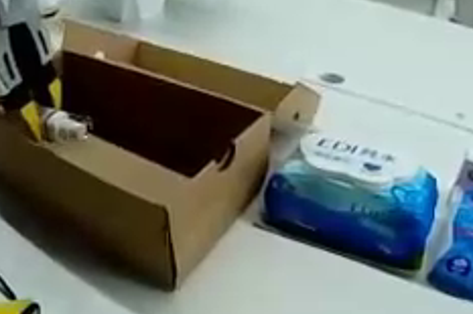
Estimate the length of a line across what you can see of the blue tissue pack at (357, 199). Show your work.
Physical size ~ 14.3 cm
Edge pixels: (274, 173), (433, 223)
Size in pixels = sqrt((433 - 274)**2 + (223 - 173)**2) = 167 px
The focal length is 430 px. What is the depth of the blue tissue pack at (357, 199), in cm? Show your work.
Distance from the camera = focal length * physical size / size in pixels = 430 * 14.3 / 167 = 36.8 cm
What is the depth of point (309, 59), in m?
0.74
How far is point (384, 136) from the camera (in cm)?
53.9
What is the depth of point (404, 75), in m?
0.72
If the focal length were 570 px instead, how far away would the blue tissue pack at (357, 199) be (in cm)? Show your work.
Distance from the camera = focal length * physical size / size in pixels = 570 * 14.3 / 167 = 48.8 cm
